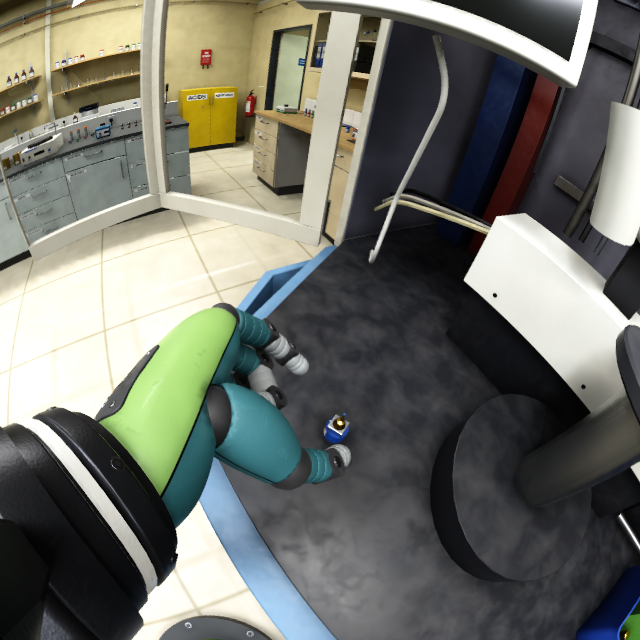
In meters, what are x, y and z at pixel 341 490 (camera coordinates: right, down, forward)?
(0.026, 0.206, 0.315)

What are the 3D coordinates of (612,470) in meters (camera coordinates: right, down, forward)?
(0.286, 0.147, 0.158)

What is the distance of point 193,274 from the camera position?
2.01 metres

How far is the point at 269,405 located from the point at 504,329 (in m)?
0.44

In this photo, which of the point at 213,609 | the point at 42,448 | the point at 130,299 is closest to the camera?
the point at 42,448

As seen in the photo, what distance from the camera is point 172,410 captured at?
74 millimetres

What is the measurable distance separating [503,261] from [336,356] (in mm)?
294

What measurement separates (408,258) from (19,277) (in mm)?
3166

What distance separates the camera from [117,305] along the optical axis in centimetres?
169.6

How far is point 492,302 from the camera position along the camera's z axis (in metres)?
0.41

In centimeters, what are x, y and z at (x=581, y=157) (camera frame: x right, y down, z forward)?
(64.8, -40.3, 44.5)

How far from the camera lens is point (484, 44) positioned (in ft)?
0.54

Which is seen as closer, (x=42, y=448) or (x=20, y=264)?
(x=42, y=448)

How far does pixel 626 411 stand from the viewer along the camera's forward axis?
0.15m

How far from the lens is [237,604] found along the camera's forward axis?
756mm

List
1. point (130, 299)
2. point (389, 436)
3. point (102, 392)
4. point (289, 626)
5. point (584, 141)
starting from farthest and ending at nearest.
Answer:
point (130, 299) → point (102, 392) → point (584, 141) → point (389, 436) → point (289, 626)

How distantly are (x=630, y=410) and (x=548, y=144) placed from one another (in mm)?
719

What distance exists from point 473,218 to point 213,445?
53.1cm

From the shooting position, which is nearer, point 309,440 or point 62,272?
point 309,440

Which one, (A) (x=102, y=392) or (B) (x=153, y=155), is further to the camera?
(A) (x=102, y=392)

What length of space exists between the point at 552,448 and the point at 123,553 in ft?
1.25

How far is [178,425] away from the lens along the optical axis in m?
0.07

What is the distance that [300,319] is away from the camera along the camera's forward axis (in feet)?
1.63
